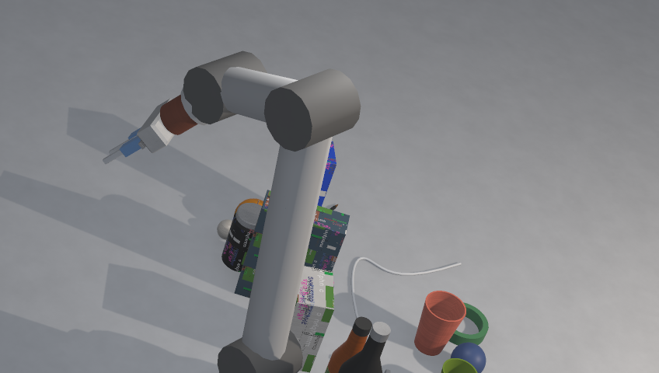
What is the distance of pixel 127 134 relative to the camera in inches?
117.53

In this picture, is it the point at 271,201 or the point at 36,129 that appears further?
the point at 36,129

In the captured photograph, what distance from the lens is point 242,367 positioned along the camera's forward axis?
239.3cm

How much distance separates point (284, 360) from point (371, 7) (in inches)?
56.49

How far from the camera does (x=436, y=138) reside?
128.85 inches

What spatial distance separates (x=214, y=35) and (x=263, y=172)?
483 millimetres

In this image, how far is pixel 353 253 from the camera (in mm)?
2893

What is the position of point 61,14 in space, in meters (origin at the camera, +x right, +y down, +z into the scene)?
(-0.603, -0.388, 3.243)

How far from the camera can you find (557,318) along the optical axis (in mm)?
2912

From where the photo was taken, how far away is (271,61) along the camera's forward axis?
3.329 meters

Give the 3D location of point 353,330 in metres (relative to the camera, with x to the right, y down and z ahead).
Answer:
(0.041, 0.241, 2.408)

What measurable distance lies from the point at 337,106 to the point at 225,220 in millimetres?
736

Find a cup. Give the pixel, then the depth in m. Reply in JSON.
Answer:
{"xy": [438, 322], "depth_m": 2.661}

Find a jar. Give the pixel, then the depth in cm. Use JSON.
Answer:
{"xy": [240, 235], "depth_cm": 269.9}

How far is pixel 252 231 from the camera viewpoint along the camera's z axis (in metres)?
2.691

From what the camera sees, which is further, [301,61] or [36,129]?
[301,61]

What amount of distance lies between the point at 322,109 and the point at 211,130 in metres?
0.997

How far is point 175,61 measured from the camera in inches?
126.91
